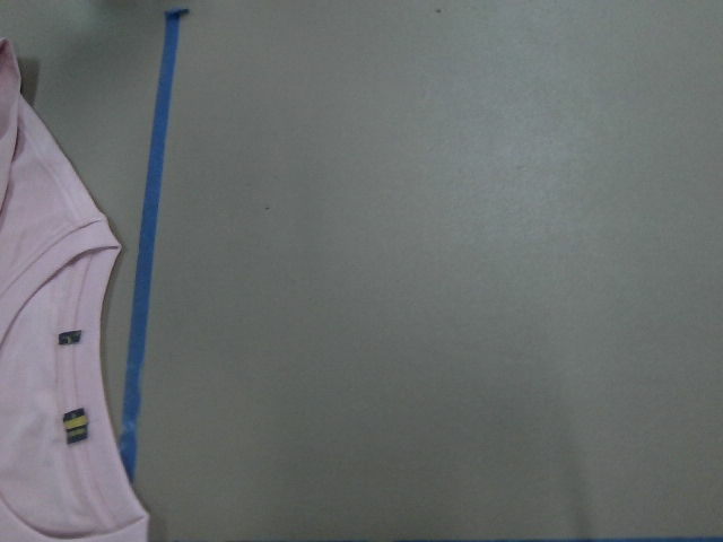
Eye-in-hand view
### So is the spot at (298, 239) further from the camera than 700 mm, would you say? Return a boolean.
false

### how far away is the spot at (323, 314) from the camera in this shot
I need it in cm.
29.1 cm

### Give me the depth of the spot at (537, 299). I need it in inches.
11.1 in

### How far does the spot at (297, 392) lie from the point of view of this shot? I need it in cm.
27.9 cm

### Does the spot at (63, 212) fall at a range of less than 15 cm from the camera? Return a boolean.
false

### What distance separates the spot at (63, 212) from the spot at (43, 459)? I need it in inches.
5.8 in

